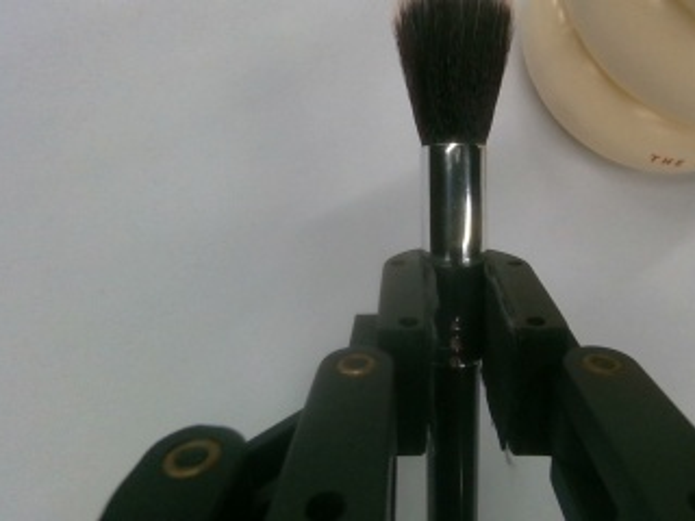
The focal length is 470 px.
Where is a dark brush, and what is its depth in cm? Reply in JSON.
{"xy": [450, 31], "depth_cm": 7.0}
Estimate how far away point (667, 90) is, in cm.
12.7
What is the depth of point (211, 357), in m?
0.145
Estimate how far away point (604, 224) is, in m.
0.169
